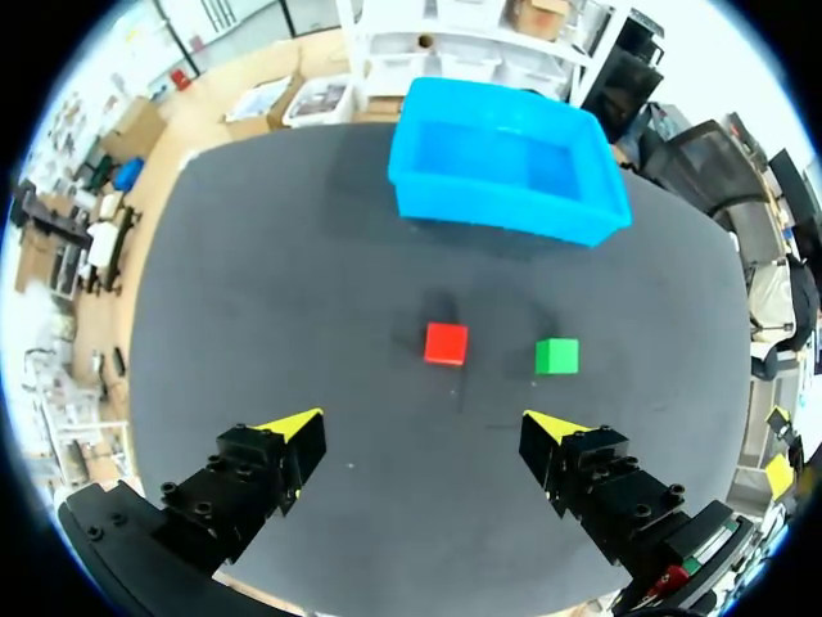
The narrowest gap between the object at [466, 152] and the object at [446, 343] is 3.9 inches.
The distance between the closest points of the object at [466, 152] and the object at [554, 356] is 4.0 inches.
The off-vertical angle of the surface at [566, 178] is 86 degrees.
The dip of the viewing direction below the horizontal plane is 79 degrees.
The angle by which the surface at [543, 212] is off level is 83 degrees.
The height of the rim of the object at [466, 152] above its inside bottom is 2.7 inches.
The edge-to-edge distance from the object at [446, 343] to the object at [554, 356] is 2.8 inches.
